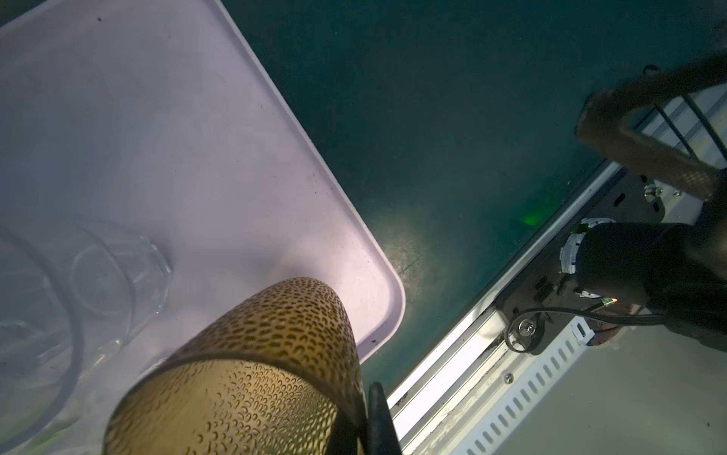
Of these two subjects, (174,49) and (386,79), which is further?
(386,79)

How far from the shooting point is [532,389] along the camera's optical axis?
25.8cm

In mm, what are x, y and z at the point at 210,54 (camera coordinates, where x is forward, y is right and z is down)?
(157, -92, -113)

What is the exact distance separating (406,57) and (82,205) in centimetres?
23.1

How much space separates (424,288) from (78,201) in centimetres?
23.8

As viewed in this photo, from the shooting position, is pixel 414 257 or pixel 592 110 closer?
pixel 592 110

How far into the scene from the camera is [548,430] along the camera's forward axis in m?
0.269

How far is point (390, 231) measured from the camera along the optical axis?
0.665 ft

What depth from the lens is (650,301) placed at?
0.186 meters

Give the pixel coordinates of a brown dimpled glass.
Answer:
(252,366)

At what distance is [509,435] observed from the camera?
258 millimetres

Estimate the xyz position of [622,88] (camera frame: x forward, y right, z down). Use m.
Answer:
(0.094, 0.097, -0.056)

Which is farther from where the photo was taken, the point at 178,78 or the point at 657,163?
the point at 178,78

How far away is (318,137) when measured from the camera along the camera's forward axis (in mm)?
181

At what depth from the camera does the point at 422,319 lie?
219 mm

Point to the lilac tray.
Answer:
(157, 137)

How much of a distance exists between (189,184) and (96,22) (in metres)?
0.091

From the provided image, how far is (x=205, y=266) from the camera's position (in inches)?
6.75

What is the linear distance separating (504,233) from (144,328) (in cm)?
28.5
